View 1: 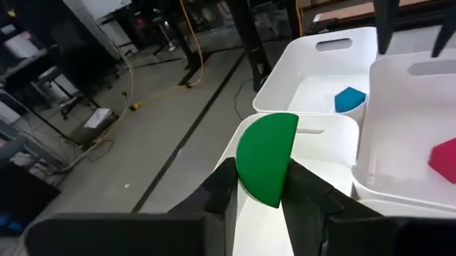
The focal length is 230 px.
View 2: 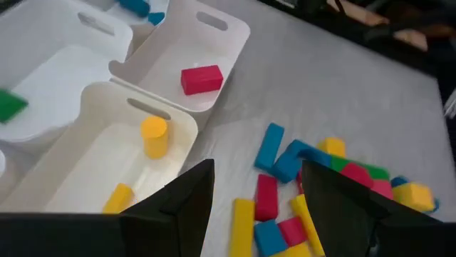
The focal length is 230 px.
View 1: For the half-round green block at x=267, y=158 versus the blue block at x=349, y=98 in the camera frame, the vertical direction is down.
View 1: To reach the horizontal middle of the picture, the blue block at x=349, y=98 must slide left.
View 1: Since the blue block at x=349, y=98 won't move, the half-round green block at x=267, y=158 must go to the right in the image to meet it.
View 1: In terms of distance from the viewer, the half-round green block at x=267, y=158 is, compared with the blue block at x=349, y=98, closer.
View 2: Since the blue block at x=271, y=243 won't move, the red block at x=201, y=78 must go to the right in the image to meet it.
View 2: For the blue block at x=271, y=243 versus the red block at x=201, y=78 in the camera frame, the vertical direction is down.
